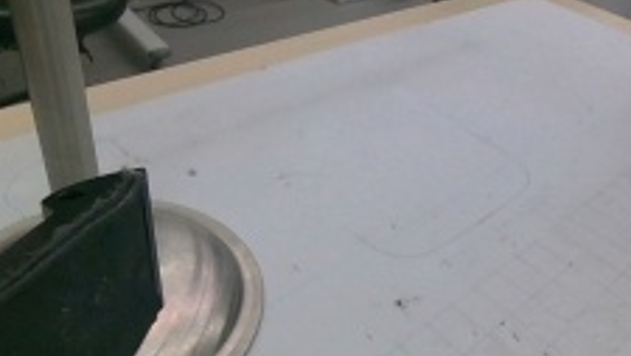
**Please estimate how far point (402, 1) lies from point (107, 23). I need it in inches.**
Roughly 59.3 inches

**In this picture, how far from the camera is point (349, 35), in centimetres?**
Roughly 58.9 centimetres

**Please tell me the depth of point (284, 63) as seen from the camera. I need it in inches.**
Roughly 20.6 inches

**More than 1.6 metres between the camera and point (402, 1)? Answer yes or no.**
Yes

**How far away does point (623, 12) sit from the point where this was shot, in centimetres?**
Roughly 263.7 centimetres

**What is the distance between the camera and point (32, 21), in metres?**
Roughly 0.204 metres

